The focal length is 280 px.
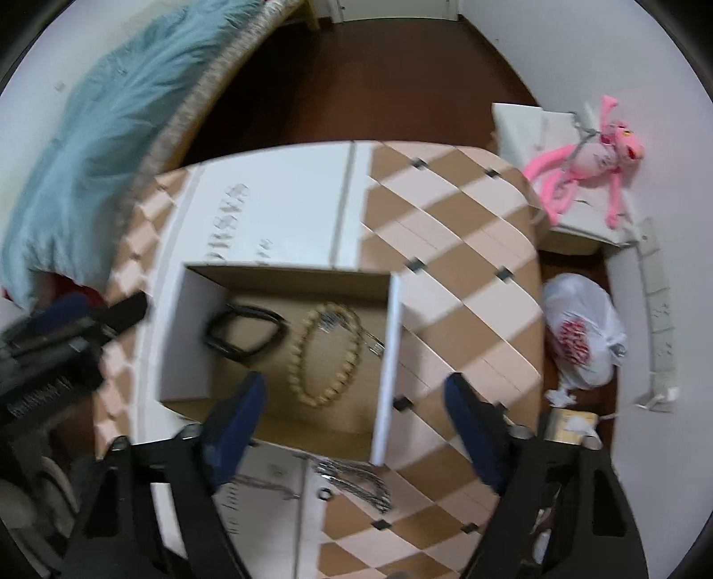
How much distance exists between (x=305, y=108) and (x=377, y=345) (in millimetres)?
1141

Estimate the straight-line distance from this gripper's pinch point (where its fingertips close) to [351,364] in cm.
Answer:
9.3

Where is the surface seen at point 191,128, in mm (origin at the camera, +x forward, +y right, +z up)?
(482, -396, 425)

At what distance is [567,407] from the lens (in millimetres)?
516

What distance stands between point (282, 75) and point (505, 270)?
1557mm

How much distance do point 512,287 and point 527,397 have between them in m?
0.100

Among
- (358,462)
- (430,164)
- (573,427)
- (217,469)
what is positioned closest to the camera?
(217,469)

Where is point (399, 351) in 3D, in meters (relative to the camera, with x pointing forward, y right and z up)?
(0.224, 0.038, -0.041)

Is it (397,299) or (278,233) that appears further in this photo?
(278,233)

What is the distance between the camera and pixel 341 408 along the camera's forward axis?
0.218 metres

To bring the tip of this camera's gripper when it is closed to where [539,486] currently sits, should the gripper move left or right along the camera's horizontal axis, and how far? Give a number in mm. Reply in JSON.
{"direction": "right", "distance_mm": 47}

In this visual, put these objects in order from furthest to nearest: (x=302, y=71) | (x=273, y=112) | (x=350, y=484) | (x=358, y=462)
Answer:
(x=302, y=71) > (x=273, y=112) > (x=350, y=484) > (x=358, y=462)

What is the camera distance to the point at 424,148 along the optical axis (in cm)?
26.9

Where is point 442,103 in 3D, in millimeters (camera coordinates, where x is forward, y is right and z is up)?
(852, 358, 807)

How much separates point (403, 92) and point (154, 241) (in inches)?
43.50

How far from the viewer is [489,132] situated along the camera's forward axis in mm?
789

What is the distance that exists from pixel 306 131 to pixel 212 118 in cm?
63.9

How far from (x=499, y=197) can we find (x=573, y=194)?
481mm

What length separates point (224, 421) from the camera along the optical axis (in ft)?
0.250

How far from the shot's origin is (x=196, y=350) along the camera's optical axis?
0.717ft

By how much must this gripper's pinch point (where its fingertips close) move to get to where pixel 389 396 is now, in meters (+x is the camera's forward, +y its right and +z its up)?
(0.021, 0.019, -0.017)

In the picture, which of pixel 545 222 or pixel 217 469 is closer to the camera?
pixel 217 469

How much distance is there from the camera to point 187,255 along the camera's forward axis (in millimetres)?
285

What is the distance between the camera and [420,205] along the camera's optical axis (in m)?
0.253

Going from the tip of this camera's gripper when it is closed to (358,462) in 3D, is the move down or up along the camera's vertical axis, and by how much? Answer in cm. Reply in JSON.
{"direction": "down", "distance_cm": 5.8}

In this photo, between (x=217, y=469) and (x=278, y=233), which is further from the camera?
(x=278, y=233)

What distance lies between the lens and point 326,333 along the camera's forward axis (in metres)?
0.234
